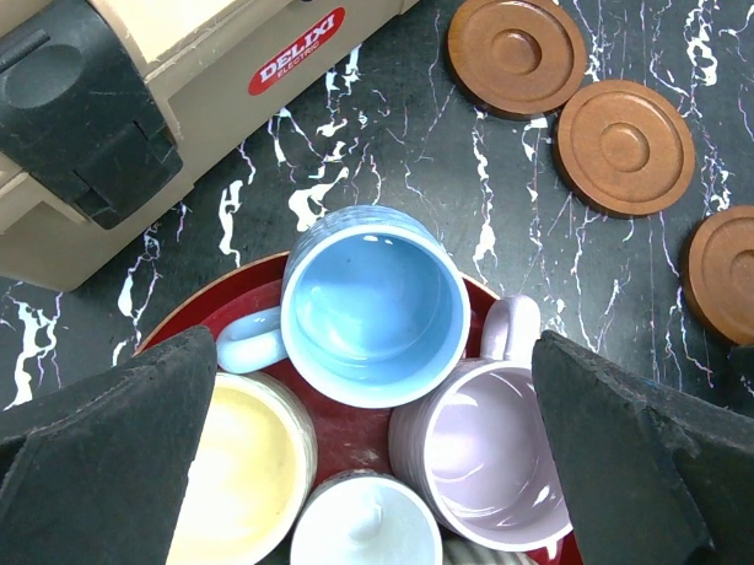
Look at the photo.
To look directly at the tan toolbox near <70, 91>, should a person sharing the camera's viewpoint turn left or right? left
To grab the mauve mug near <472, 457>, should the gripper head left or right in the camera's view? right
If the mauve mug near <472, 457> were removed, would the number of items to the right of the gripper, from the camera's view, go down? yes
